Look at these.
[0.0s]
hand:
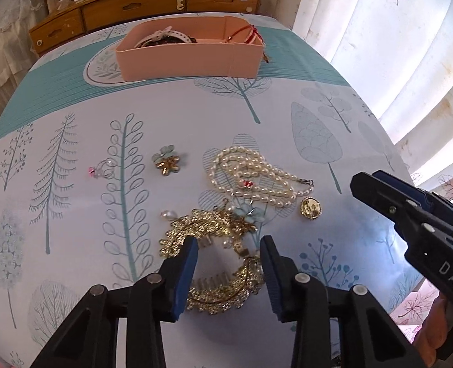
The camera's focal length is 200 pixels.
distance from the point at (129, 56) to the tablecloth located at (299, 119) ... 0.21m
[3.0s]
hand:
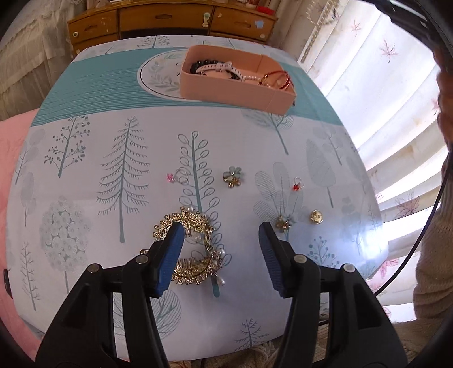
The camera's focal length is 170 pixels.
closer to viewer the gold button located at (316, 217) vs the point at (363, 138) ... The gold button located at (316, 217)
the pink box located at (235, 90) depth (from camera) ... 0.23m
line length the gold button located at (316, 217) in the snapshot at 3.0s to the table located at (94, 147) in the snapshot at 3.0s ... 0.30m
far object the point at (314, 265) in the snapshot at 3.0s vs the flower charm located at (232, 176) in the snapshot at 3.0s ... The flower charm located at (232, 176) in the snapshot at 3.0s
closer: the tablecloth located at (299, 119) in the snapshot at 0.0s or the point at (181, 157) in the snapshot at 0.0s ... The point at (181, 157) in the snapshot at 0.0s
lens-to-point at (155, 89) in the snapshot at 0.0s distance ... 0.20m
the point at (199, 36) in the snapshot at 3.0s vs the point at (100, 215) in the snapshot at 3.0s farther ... The point at (199, 36) in the snapshot at 3.0s
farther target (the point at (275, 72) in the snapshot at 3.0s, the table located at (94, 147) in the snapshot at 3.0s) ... The point at (275, 72) in the snapshot at 3.0s
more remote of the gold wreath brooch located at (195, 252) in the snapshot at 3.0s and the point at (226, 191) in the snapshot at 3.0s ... The point at (226, 191) in the snapshot at 3.0s
